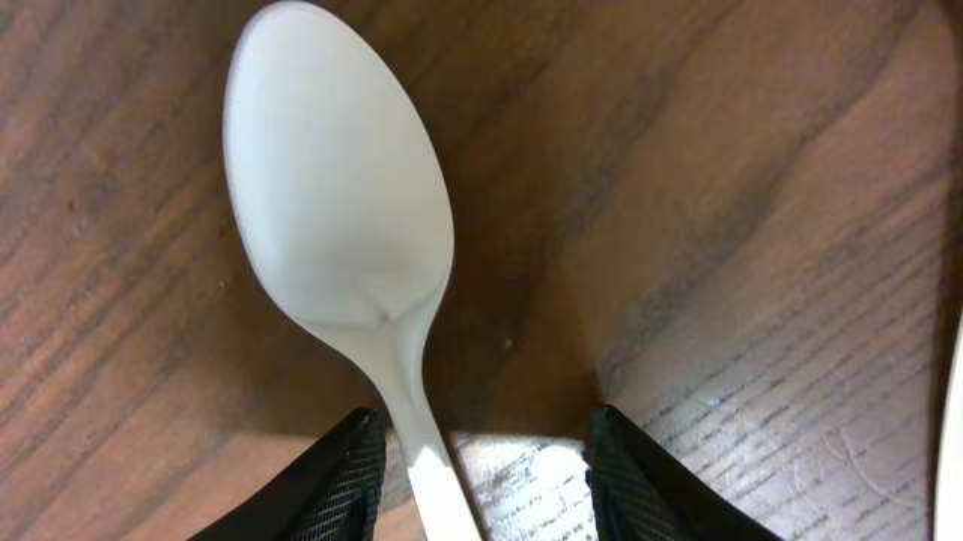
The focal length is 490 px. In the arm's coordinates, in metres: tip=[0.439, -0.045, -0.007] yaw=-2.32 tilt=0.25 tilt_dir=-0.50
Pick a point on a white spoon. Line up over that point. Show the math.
White spoon: pixel (339, 196)
Where the gripper would land: (477, 432)
Gap right in the picture ≈ -0.026 m
Gap up in the picture ≈ 0.048 m
Picture right, in the arm's axes = (cos(yaw), sin(yaw)) = (cos(-2.32), sin(-2.32)) = (-0.681, -0.732)
Picture up, in the arm's axes = (-sin(yaw), cos(yaw)) = (0.732, -0.681)
Move = gap right × picture right + gap up × picture up = -0.026 × (-0.681, -0.732) + 0.048 × (0.732, -0.681) = (0.053, -0.014) m
New position = tip + move = (0.439, -0.045) + (0.053, -0.014) = (0.492, -0.059) m
Distance to move = √(0.053² + (-0.014)²) = 0.055 m
Lined up already (within 0.02 m)? 0.055 ≥ 0.02, so no
